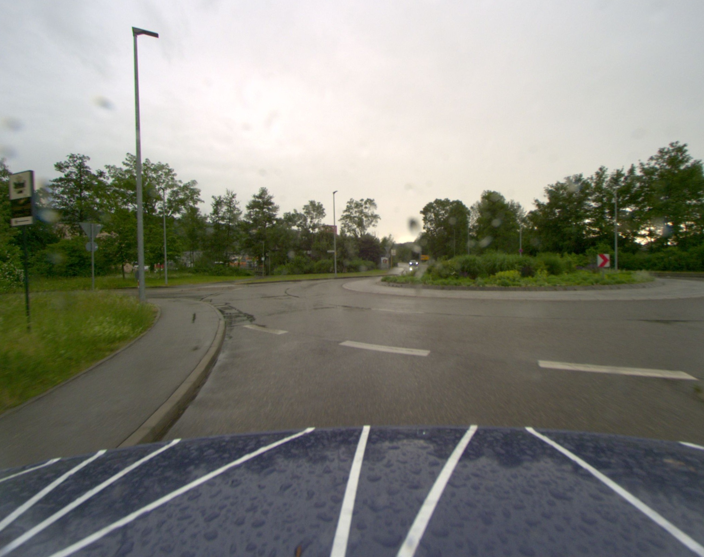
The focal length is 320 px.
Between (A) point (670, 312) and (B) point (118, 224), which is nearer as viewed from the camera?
(A) point (670, 312)

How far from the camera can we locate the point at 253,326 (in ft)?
26.7

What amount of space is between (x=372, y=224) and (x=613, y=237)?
51030 millimetres

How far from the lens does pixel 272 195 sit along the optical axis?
2361 inches

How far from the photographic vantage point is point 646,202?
29.8 meters

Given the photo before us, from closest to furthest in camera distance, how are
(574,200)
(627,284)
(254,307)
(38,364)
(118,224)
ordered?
(38,364), (254,307), (627,284), (118,224), (574,200)

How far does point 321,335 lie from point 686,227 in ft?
135

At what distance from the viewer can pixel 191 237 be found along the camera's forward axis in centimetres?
5166

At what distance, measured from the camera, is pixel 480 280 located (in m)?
14.4

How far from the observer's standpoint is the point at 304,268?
4937 centimetres

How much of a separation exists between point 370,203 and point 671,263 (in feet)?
178

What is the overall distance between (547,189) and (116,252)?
4619 centimetres

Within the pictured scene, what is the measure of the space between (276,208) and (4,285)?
53886 mm

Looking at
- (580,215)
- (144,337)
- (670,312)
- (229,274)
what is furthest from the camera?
(229,274)

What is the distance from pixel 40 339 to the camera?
211 inches

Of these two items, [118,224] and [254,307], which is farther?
[118,224]

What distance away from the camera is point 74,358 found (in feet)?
16.1

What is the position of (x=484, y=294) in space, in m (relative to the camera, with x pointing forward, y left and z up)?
(11.89, -5.07, -0.59)

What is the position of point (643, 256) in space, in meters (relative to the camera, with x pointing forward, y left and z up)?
(26.54, -25.62, 1.90)

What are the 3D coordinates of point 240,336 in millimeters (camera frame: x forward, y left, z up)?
(7057, 2410, -1255)

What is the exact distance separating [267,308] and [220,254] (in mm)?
41093

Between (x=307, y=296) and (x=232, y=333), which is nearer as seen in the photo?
(x=232, y=333)

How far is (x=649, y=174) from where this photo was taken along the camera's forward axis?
28756 mm
